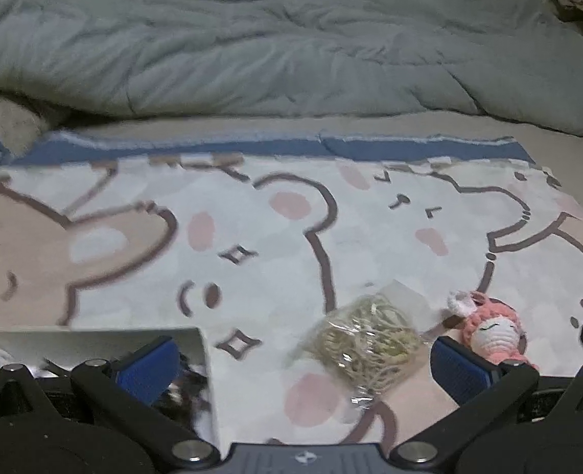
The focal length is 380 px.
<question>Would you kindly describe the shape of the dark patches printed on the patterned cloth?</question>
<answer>Rounded spots and curved, branching bands</answer>
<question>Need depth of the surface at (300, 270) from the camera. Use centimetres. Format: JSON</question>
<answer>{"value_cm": 36.5}</answer>
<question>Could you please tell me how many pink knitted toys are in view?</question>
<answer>There is one pink knitted toy.</answer>
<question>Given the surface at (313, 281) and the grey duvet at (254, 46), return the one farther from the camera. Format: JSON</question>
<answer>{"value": "grey duvet at (254, 46)"}</answer>
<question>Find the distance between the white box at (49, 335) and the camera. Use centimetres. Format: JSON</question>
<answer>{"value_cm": 24.0}</answer>
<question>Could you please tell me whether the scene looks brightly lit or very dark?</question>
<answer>Brightly lit</answer>
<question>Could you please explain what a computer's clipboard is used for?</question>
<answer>A clipboard temporarily holds copied or cut data so that it can be pasted elsewhere.</answer>
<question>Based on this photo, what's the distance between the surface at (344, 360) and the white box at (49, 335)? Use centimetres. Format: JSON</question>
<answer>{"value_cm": 22.7}</answer>
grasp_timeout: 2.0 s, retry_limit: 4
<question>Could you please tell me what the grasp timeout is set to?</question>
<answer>The grasp timeout is set to 2.0 s.</answer>
